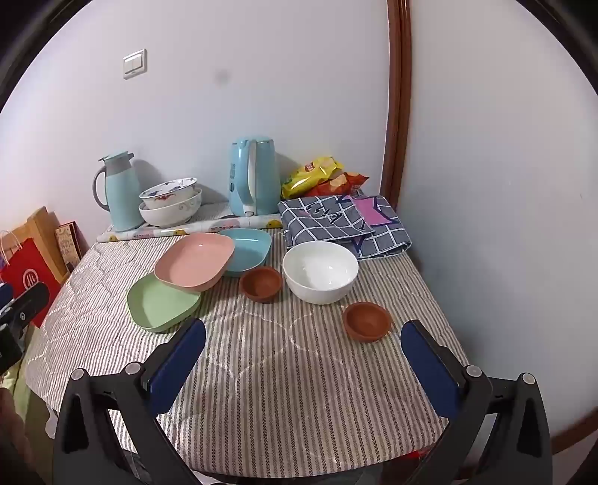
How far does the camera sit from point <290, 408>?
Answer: 23.7cm
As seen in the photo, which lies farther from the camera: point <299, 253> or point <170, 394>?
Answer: point <299, 253>
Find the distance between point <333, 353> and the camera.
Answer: 29.9cm
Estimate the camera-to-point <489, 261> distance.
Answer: 34.6cm
